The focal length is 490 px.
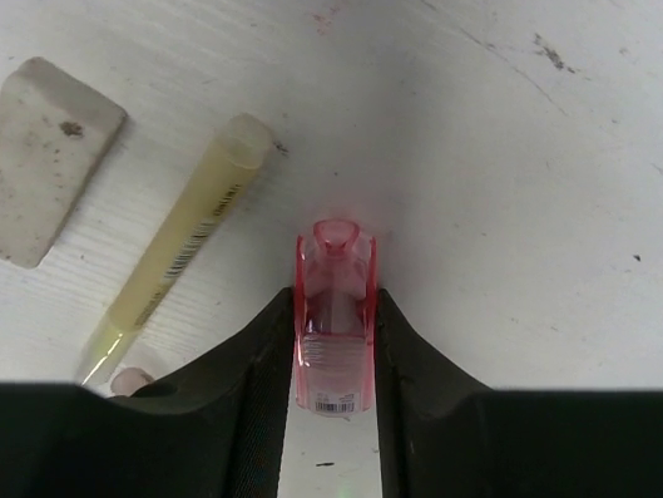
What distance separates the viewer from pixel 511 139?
10.8cm

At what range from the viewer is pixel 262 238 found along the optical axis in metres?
0.134

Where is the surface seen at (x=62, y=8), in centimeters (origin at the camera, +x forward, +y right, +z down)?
(9.6, -5.2, -4.6)

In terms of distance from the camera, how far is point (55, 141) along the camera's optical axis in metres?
0.104

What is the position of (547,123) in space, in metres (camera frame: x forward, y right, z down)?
(0.105, 0.047, -0.028)

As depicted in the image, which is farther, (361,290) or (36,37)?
(361,290)

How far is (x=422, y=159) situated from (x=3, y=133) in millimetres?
90

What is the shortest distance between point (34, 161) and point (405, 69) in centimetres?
8.1

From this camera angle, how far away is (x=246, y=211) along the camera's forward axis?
0.419 feet

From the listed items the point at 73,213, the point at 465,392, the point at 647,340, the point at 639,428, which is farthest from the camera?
the point at 647,340

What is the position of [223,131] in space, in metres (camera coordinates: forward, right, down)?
(0.108, -0.023, -0.026)

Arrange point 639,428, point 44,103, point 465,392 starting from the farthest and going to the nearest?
point 44,103, point 465,392, point 639,428

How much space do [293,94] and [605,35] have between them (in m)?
0.063

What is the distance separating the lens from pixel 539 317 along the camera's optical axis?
0.150m

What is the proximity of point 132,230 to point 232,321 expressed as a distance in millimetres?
44

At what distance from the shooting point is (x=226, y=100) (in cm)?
10.7

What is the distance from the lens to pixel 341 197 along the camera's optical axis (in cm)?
12.3

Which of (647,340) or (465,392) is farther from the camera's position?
(647,340)

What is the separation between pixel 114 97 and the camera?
10.8cm

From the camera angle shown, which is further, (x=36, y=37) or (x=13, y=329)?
(x=13, y=329)

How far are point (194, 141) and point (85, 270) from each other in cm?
6.2

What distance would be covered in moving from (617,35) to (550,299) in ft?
0.255

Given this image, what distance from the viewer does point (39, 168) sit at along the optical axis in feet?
0.358
